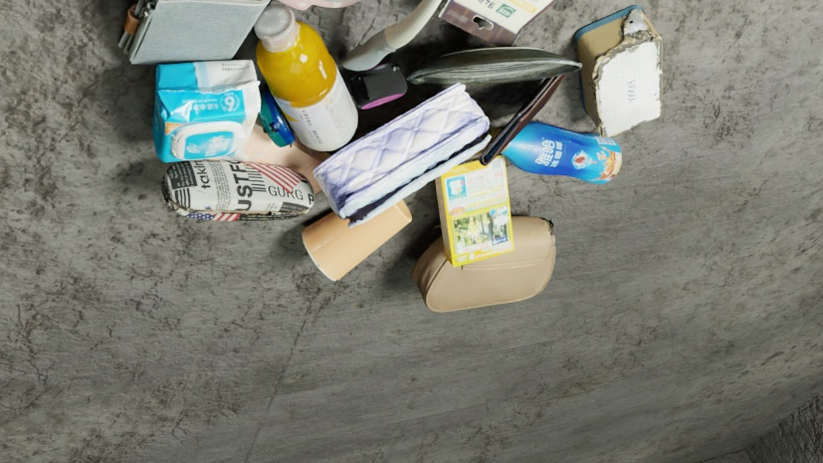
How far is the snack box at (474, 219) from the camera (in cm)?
115.9
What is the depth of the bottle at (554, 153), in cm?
114.2
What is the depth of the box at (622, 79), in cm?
107.7
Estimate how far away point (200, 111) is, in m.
0.823
